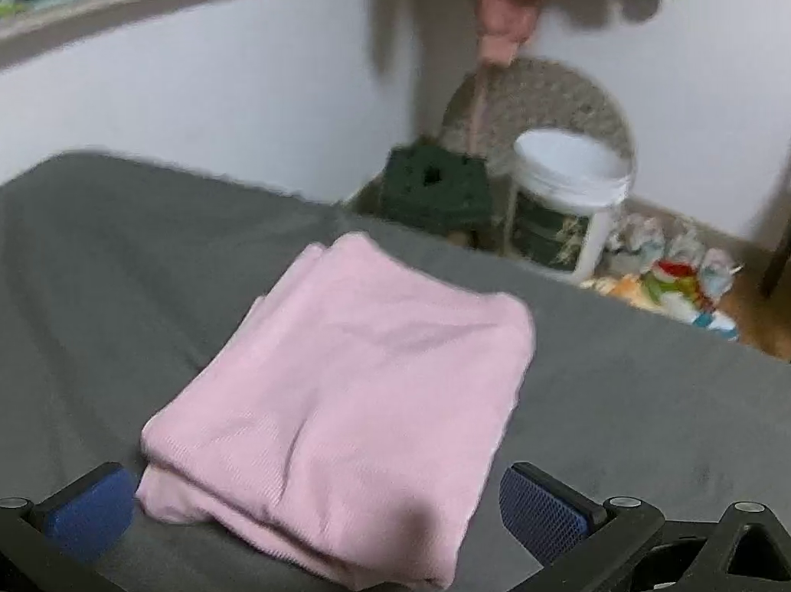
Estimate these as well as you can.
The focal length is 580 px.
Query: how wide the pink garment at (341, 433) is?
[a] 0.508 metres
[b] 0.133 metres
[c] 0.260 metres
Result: [b]
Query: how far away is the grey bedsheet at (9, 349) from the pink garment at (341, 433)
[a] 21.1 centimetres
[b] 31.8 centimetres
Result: [a]
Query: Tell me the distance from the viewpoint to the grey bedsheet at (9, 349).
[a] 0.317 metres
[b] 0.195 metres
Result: [a]
